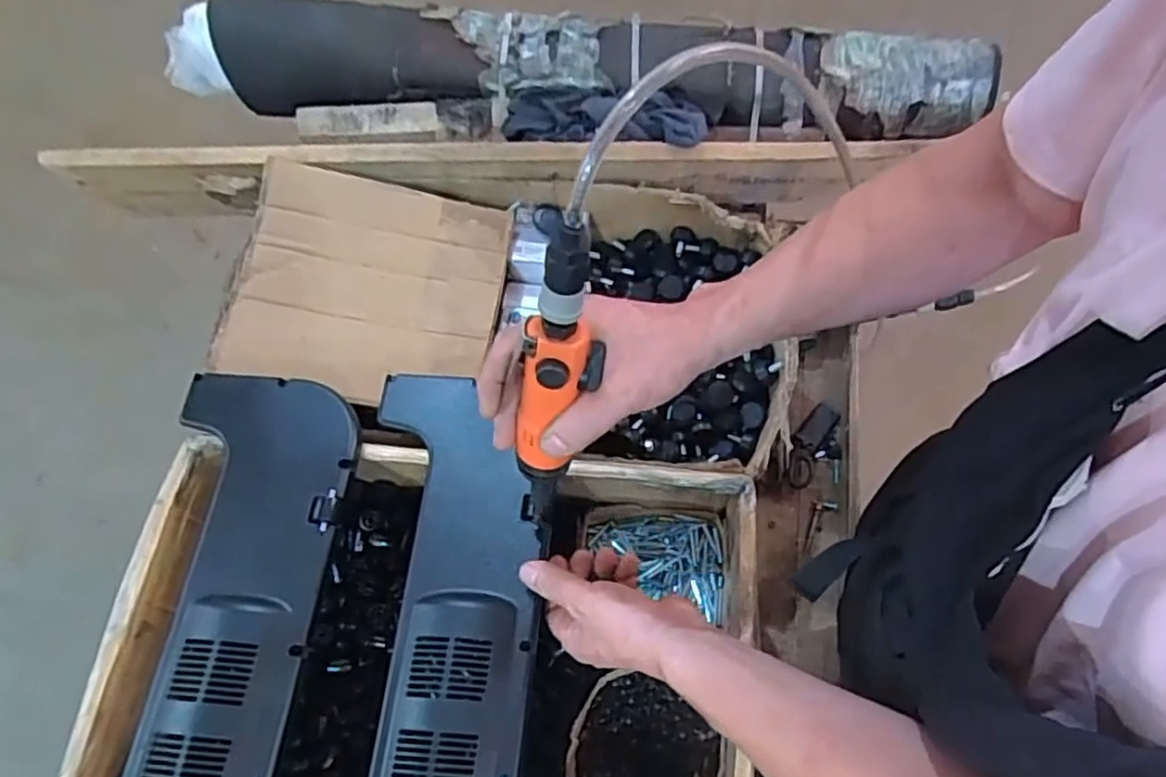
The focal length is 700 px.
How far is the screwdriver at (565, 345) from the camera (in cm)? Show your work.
Edge pixels: (565, 213), (539, 517)
Real span across the line of sight ≈ 19.1 cm
Apparent span = √((565 − 539)² + (517 − 213)²) = 305 px
Distance from the camera = focal length × real span ÷ apparent span = 700 × 19.1 ÷ 305 = 43.8 cm
